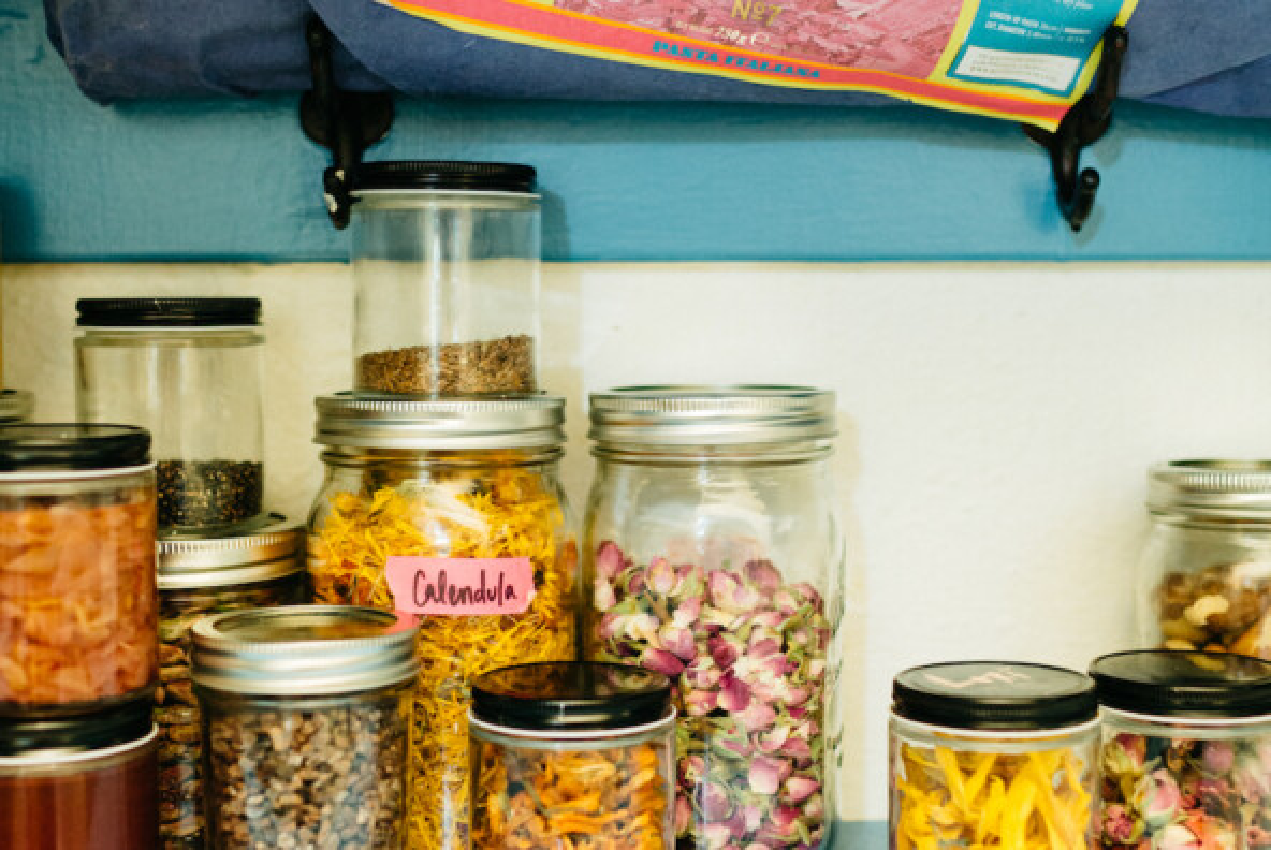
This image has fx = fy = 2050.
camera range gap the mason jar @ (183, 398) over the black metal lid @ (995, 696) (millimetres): 116
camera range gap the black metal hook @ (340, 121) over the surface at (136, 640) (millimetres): 138
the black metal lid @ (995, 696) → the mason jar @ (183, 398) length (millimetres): 331
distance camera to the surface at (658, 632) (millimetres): 739
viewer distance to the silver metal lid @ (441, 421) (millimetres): 729
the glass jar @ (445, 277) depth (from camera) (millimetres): 787
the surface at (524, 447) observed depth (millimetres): 744
